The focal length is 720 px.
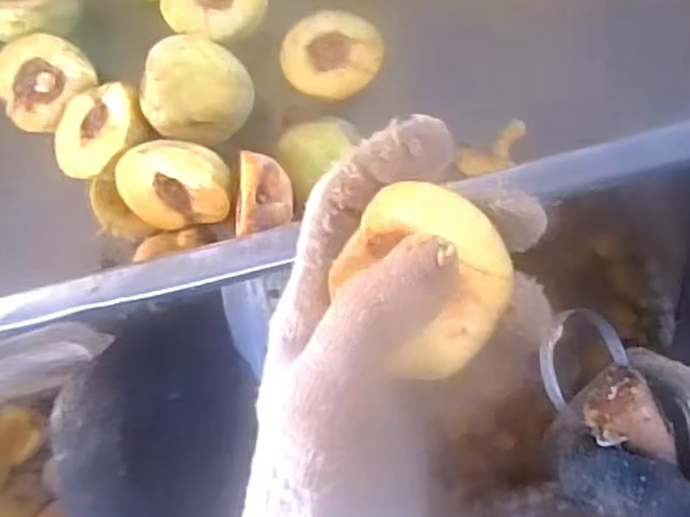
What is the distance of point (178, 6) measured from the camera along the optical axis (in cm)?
47.7

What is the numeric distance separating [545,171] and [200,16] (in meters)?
0.239

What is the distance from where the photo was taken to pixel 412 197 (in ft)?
0.774

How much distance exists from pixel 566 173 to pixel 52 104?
32.5 centimetres

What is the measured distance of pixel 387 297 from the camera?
8.31 inches

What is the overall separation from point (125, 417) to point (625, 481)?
29.6 centimetres

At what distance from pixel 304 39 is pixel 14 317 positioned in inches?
8.79

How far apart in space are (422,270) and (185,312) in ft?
0.799

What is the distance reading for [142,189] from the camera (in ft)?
1.529

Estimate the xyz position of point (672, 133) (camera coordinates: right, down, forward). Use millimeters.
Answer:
(183, -69, 371)

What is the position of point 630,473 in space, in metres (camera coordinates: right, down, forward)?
(0.084, 0.063, 0.204)

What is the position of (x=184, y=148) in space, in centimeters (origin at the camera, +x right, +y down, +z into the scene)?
(-8.6, -6.6, 45.0)

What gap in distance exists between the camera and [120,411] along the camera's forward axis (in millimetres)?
431

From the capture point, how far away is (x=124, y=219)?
1.615 feet

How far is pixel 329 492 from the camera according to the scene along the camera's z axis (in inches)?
8.78

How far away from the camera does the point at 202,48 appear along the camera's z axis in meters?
0.447

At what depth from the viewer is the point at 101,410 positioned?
43.0cm
